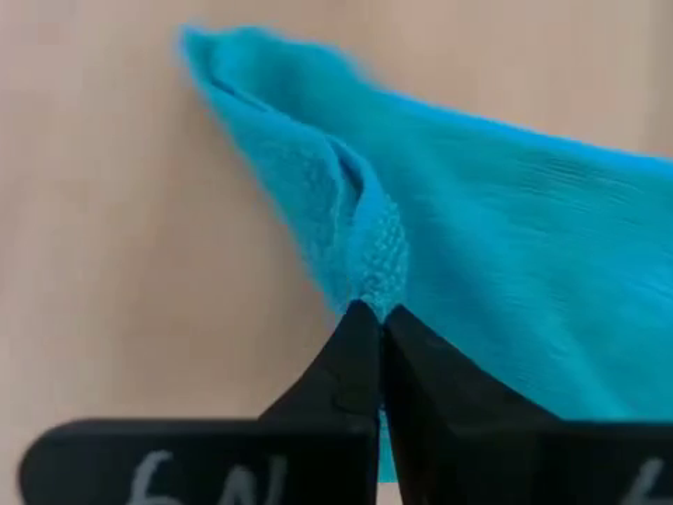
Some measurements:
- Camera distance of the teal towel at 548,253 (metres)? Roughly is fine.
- About 0.18 m.
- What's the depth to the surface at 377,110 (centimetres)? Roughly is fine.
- The surface at 377,110 sits about 18 cm away.
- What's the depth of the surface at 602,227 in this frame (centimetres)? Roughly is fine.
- Maybe 18 cm.
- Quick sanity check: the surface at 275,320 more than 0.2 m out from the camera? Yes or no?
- No
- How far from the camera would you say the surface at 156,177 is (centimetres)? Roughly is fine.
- Approximately 16 cm.
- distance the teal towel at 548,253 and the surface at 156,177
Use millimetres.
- approx 152 mm
